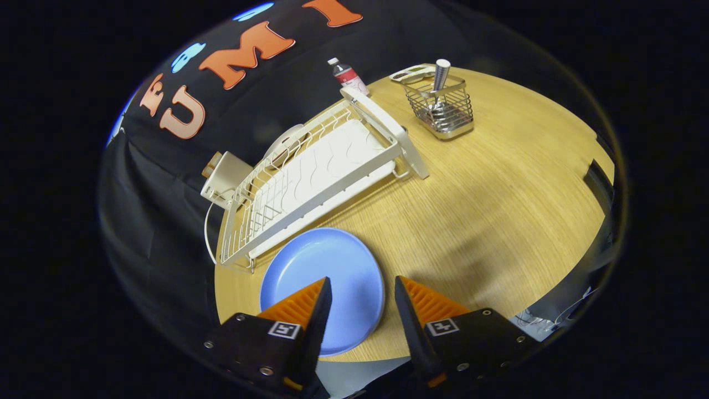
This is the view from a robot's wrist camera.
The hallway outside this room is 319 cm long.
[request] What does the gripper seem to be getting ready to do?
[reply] It seems to be about to pick up the blue plate, perhaps to put it in the dish rack.
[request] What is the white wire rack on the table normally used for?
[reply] Drying and holding dishes
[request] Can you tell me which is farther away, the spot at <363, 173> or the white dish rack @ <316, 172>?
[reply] Farther: the white dish rack @ <316, 172>
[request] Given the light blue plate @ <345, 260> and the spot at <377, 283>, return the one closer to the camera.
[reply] Pretty sure it's the spot at <377, 283>.
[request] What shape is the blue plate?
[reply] Round
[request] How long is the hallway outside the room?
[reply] 319 cm
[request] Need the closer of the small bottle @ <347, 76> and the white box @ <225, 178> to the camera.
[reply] It looks like the small bottle is nearer.
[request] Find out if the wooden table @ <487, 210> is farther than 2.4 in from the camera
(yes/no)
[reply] Yes.
